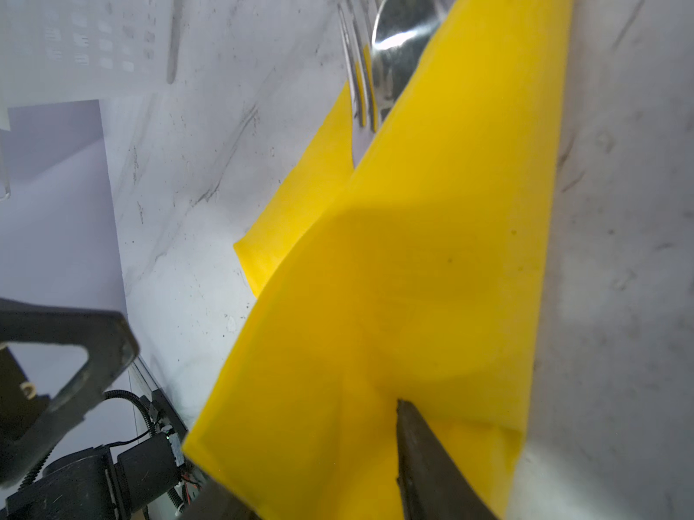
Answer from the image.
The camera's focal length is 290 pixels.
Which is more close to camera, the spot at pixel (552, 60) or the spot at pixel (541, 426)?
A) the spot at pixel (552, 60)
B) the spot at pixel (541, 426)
A
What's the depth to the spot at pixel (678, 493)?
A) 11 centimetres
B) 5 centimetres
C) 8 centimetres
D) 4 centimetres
C
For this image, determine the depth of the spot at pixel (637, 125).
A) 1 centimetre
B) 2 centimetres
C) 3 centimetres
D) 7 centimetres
D
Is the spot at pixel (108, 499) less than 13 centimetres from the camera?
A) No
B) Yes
A
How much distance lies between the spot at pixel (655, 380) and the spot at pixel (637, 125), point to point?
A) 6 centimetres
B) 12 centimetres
A
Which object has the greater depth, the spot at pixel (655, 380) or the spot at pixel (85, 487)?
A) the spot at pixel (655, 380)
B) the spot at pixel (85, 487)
B
